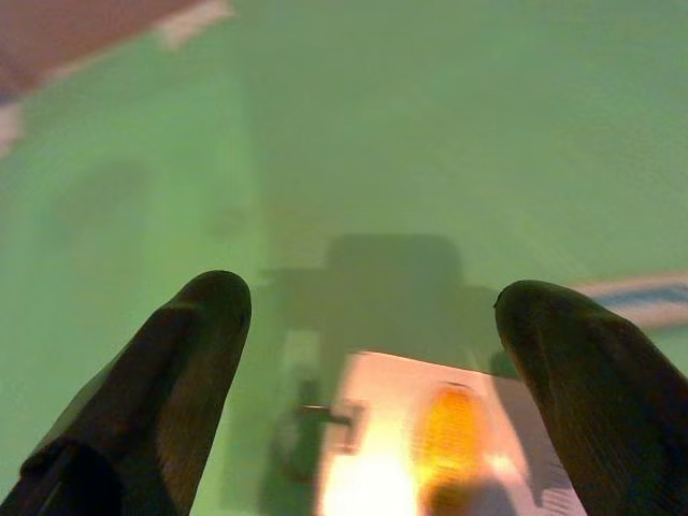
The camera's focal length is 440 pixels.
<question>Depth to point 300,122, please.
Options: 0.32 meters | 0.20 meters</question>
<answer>0.20 meters</answer>
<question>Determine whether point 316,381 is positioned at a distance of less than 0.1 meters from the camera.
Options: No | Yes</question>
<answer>No</answer>
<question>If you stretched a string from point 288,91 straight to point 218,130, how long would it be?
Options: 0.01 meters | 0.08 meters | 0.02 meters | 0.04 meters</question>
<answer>0.04 meters</answer>
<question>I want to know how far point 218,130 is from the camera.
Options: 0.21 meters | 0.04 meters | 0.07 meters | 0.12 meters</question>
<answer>0.21 meters</answer>
